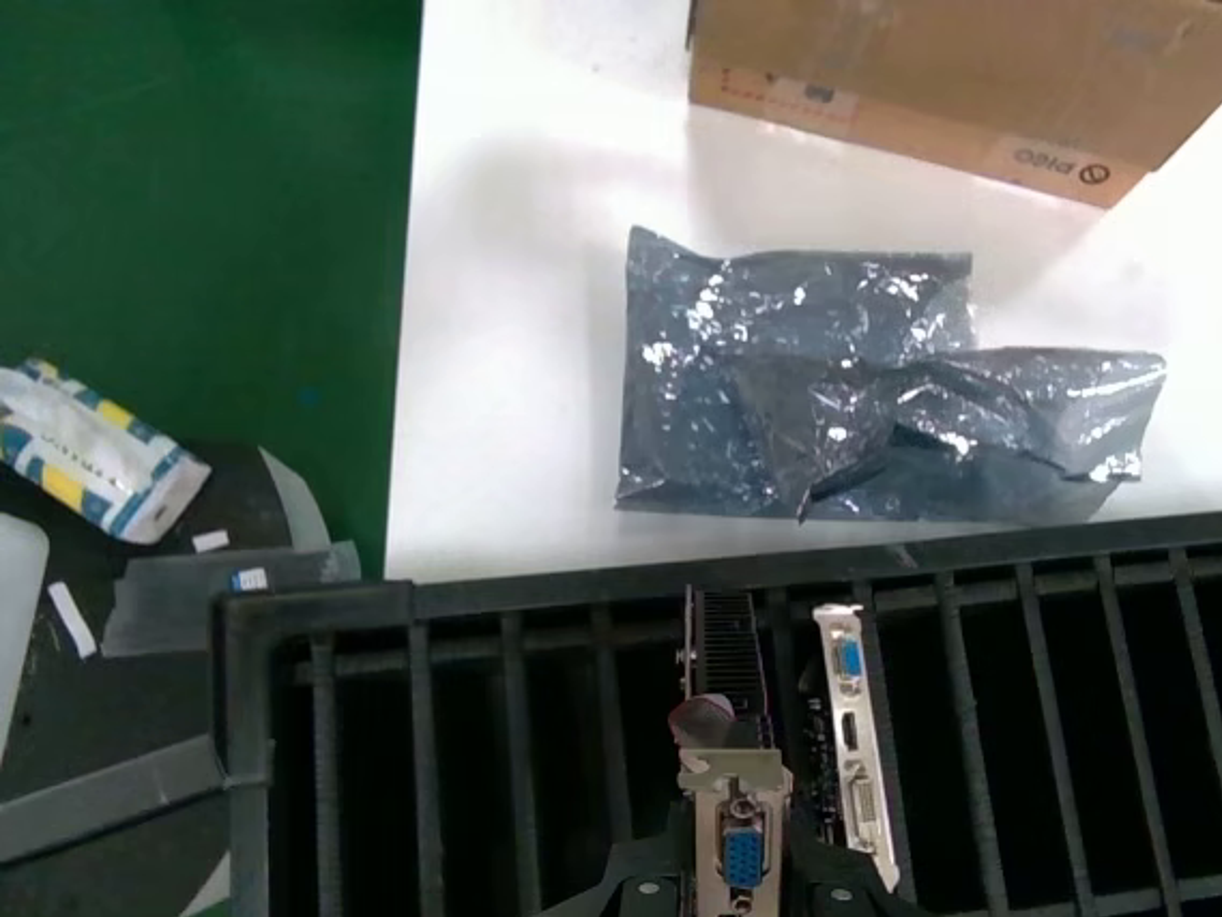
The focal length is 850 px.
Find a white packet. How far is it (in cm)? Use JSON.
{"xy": [89, 439], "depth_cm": 85.3}
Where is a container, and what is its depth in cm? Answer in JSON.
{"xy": [881, 409], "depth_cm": 42.9}
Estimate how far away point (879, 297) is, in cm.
54.7
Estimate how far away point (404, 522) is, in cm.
49.0
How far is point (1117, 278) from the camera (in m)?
0.57
